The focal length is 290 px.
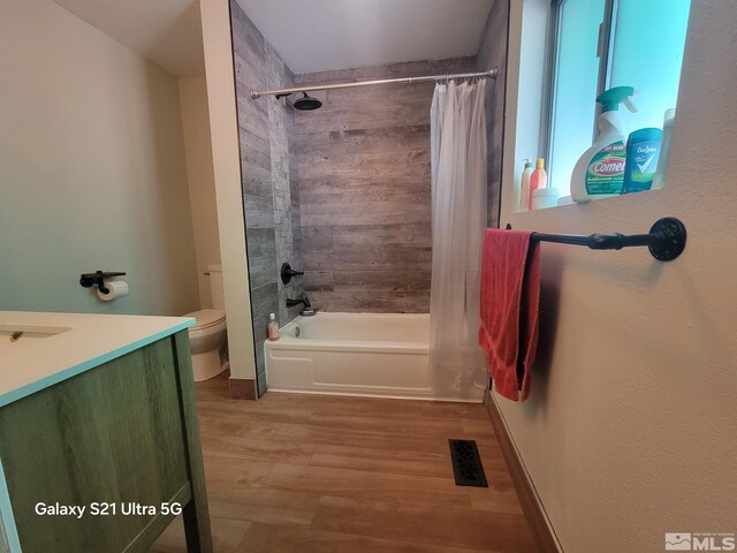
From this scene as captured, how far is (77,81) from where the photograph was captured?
5.69 ft

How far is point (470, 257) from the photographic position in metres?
1.78

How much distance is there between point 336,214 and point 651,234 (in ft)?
7.26

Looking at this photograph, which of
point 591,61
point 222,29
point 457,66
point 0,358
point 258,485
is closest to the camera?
point 0,358

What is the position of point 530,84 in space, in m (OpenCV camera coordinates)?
(0.74, -0.87, 1.30)

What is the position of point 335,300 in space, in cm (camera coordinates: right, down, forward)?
(-31, 22, 266)

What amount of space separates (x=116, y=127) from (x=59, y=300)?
120cm

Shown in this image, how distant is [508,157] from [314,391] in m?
1.86

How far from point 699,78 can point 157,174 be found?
2892mm

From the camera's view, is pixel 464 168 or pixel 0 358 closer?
pixel 0 358

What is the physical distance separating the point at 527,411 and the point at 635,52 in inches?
48.6

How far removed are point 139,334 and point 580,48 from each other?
178cm

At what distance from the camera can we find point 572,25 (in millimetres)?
1155

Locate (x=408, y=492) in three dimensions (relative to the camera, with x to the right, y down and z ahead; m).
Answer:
(0.17, 0.92, 1.22)

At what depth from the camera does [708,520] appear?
45cm

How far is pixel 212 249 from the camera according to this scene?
2.63 m

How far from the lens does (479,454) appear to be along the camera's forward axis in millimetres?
1424

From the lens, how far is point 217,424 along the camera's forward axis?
1.69m

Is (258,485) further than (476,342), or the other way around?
(476,342)

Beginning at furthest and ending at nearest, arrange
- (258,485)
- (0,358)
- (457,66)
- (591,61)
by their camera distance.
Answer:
1. (457,66)
2. (258,485)
3. (591,61)
4. (0,358)

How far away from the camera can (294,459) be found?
1422mm

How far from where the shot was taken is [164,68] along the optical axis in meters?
2.30

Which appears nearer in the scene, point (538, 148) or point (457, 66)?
point (538, 148)
